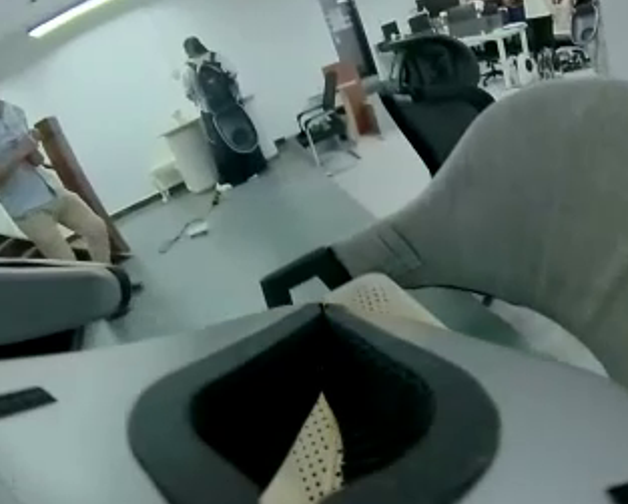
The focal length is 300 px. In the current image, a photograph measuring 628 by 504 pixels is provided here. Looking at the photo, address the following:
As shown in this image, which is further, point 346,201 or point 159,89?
point 159,89

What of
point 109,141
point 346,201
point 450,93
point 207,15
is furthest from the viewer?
point 109,141

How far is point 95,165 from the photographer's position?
3.127 metres

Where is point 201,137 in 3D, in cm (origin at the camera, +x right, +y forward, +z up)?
(-120.4, 292.9, 114.8)

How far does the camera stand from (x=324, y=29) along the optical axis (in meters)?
3.037

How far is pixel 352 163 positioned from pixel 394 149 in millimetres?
485

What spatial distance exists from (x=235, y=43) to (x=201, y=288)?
109.29 inches

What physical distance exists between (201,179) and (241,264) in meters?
1.703

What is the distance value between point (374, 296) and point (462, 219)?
0.524 ft

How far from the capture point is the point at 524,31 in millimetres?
2860

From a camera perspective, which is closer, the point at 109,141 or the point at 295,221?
the point at 295,221

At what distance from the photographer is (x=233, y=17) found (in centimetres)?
270.8

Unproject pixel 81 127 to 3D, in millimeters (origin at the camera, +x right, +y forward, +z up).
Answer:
(-2771, 2875, 1269)

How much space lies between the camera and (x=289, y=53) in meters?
3.072

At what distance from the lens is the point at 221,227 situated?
2.342m

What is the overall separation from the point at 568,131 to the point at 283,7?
12.471 ft

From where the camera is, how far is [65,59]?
8.027 feet

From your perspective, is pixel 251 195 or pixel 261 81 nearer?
pixel 251 195

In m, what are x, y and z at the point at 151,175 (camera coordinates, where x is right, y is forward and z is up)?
(-1.935, 3.293, 0.811)

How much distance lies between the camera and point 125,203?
3.445m

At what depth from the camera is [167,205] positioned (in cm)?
321.4

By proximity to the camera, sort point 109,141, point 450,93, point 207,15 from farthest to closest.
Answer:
point 109,141, point 207,15, point 450,93

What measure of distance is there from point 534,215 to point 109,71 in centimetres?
400.9
